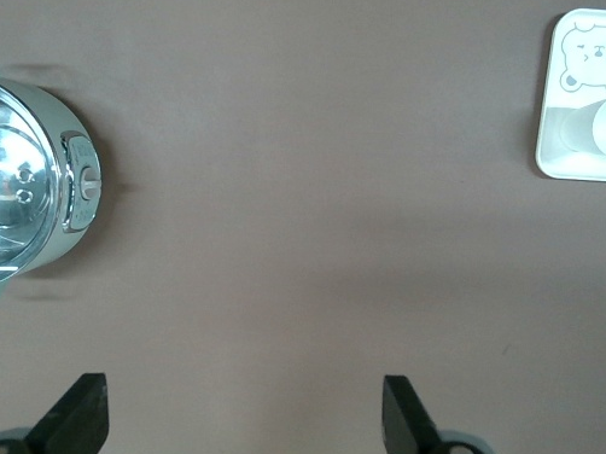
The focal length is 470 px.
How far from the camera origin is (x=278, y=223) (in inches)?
25.70

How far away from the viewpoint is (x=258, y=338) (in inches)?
26.61

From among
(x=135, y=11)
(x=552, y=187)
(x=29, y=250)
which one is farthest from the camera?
(x=552, y=187)

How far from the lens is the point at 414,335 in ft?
2.263

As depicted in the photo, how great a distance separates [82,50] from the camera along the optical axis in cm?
60.0

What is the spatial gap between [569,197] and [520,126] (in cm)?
12.4

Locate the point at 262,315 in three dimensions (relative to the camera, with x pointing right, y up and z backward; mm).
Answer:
(-59, -127, -671)

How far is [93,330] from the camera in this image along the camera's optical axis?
25.94 inches

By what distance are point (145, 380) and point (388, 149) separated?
18.99 inches

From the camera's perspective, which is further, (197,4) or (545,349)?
(545,349)

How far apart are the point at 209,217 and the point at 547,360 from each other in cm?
53.6

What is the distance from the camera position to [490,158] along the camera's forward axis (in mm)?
659

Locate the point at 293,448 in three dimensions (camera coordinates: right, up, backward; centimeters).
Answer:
(-1.4, -33.4, -70.6)

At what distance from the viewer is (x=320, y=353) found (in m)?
0.685

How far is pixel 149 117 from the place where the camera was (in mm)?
619

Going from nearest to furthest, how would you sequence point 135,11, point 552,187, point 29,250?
point 29,250
point 135,11
point 552,187

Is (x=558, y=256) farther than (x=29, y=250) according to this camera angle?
Yes

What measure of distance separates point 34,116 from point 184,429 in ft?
1.584

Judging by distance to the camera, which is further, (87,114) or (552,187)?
(552,187)

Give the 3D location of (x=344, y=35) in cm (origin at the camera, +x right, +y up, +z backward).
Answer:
(5.4, 25.3, -62.0)

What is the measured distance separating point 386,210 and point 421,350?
214 millimetres

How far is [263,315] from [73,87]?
40.8 centimetres

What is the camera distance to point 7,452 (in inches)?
4.10
